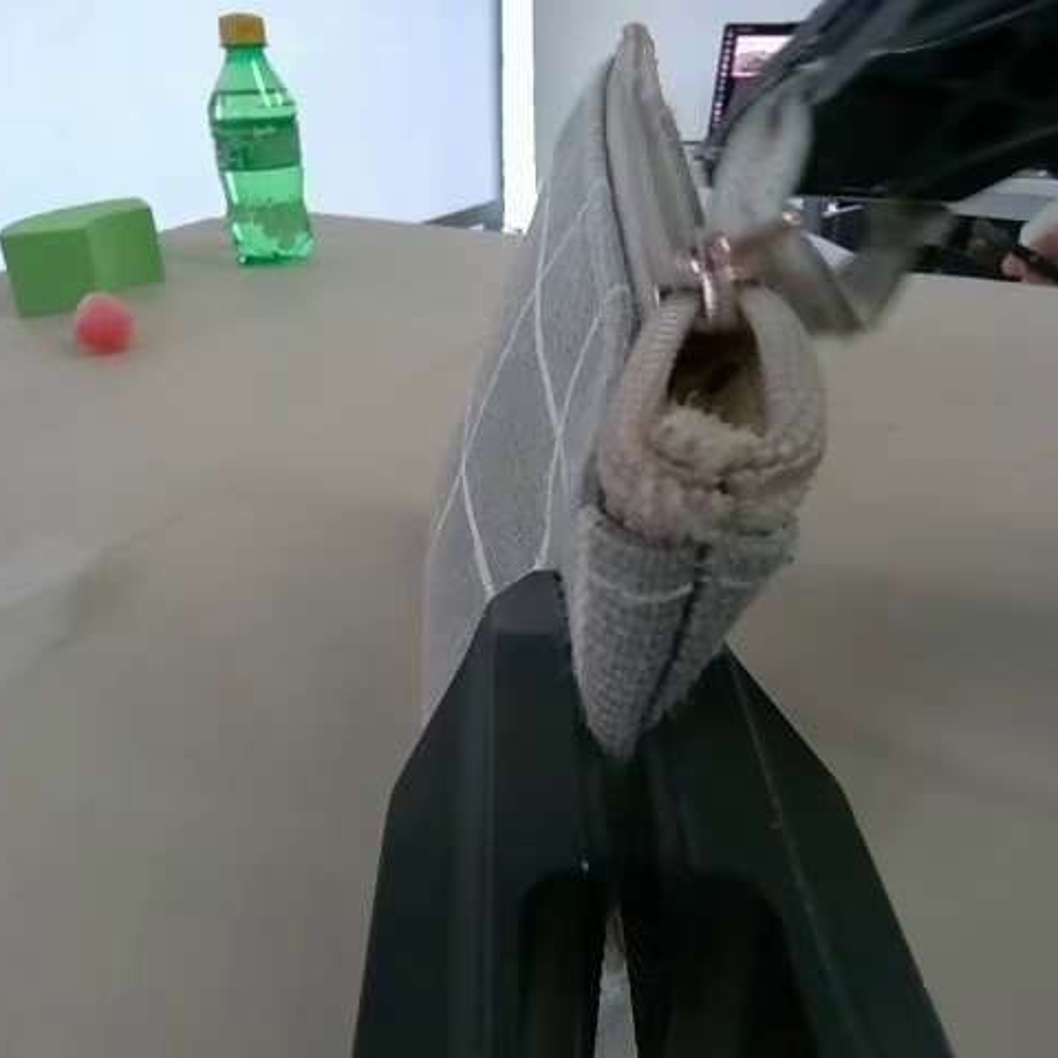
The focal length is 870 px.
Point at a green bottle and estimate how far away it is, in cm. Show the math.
Pixel: (261, 144)
Edges: (214, 145), (298, 131)
Span in pixels = √((298 - 214)² + (145 - 131)²) = 85 px
Physical span ≈ 6.1 cm
Distance from the camera = focal length × physical span / span in pixels = 870 × 6.1 / 85 = 62.4 cm
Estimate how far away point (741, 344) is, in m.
0.069
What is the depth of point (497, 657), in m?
0.071
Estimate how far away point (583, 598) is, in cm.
6.3
